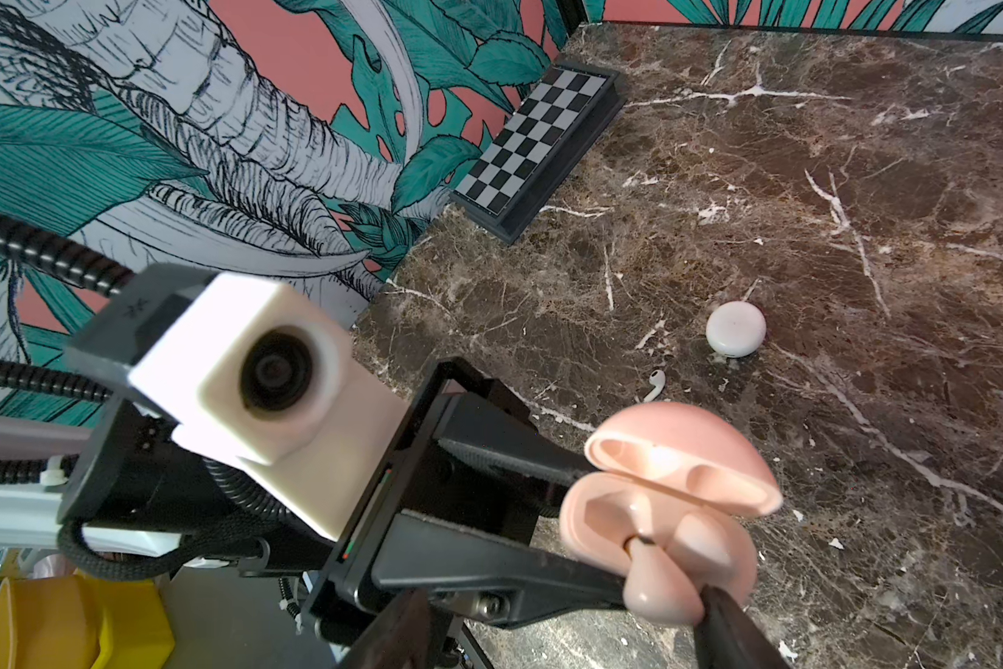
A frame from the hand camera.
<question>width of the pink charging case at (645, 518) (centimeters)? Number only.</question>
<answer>4.4</answer>
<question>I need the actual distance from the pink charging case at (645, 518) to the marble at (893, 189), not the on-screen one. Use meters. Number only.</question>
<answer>0.434</answer>
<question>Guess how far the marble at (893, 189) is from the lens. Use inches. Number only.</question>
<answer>14.5</answer>
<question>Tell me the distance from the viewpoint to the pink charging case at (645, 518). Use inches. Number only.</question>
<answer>4.0</answer>
